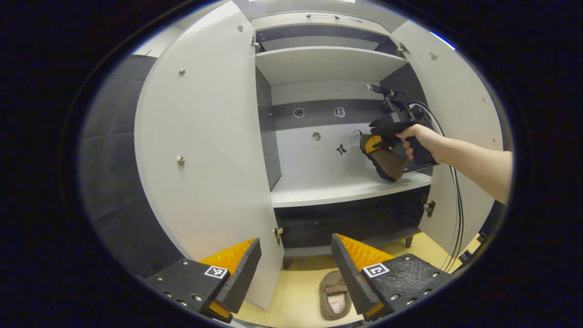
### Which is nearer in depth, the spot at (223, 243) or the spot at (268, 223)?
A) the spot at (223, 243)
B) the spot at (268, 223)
A) the spot at (223, 243)

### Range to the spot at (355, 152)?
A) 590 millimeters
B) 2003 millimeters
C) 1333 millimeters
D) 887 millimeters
A) 590 millimeters

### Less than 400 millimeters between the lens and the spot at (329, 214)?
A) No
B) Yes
A) No

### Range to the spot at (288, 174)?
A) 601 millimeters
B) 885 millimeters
A) 601 millimeters

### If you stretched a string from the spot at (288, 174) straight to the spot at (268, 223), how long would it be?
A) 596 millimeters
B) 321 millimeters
B) 321 millimeters

